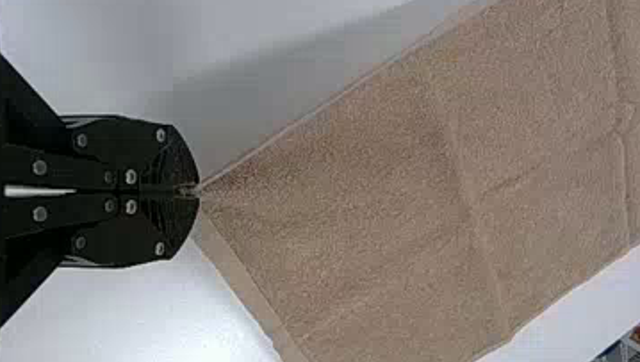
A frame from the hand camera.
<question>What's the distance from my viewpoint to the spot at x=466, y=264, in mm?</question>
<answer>Close to 348 millimetres.</answer>
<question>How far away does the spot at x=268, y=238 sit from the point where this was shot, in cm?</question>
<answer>Somewhere near 27.6 centimetres.</answer>
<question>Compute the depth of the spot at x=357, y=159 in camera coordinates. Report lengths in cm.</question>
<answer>Its depth is about 28.1 centimetres.</answer>
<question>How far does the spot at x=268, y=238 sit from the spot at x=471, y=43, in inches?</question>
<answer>About 8.2 inches apart.</answer>
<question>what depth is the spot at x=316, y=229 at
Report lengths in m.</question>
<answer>I'd estimate 0.286 metres.</answer>
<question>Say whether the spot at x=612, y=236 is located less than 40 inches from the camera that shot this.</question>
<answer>Yes.</answer>
